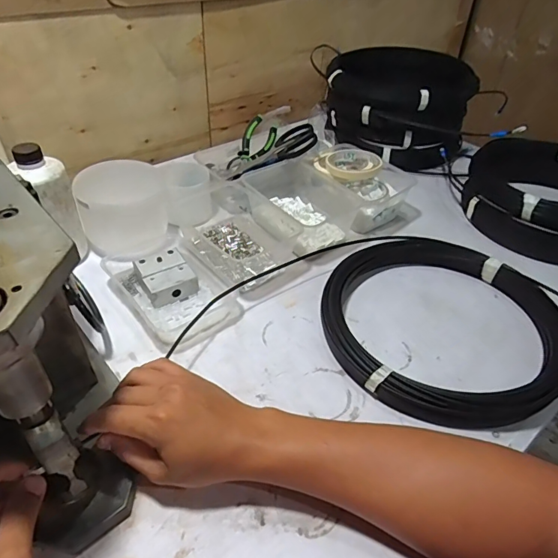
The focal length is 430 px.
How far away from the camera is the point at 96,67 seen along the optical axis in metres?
0.794

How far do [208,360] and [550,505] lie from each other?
0.339m

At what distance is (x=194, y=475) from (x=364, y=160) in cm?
56.2

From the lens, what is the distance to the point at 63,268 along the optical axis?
0.275 m

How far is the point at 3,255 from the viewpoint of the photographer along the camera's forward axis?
0.275 m

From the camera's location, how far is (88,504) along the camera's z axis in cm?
35.8

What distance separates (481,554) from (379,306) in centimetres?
30.0

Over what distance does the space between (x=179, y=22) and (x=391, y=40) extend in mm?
728

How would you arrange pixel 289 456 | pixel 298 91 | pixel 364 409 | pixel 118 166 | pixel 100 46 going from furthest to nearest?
pixel 298 91 → pixel 100 46 → pixel 118 166 → pixel 364 409 → pixel 289 456

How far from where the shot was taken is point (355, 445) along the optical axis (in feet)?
1.141

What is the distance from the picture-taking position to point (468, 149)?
91.8 cm

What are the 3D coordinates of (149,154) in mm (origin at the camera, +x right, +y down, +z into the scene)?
(-291, -281, 970)

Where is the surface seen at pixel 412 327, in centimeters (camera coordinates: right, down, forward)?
(16.5, 6.0, 53.6)

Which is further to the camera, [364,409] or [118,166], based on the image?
[118,166]

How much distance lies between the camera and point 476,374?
481 millimetres

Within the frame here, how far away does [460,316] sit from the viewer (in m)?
0.556

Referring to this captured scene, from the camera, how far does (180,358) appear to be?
499 mm

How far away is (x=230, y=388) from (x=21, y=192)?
0.892 feet

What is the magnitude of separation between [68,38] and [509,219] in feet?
2.572

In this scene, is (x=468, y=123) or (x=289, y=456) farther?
(x=468, y=123)

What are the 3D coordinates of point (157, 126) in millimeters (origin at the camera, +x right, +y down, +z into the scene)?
(-264, -332, 940)

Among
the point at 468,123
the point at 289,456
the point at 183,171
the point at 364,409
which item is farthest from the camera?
the point at 468,123

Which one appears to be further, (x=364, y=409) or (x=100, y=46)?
(x=100, y=46)
